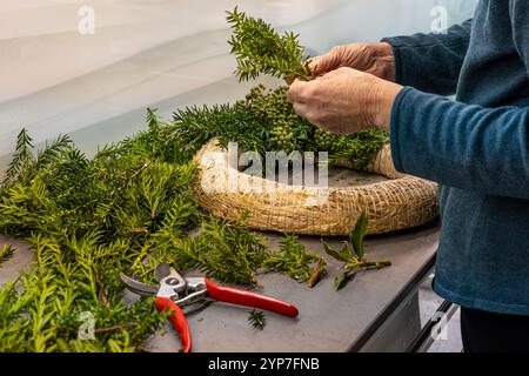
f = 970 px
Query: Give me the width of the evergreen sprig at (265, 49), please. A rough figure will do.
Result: Approximately 71 mm.
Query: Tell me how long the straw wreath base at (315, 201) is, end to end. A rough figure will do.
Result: Approximately 300 mm.
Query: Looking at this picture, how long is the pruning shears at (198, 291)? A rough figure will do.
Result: Approximately 182 mm.
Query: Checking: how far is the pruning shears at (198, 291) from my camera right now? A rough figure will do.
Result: Approximately 1040 mm.
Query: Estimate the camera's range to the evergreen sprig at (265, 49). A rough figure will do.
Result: Approximately 1225 mm.
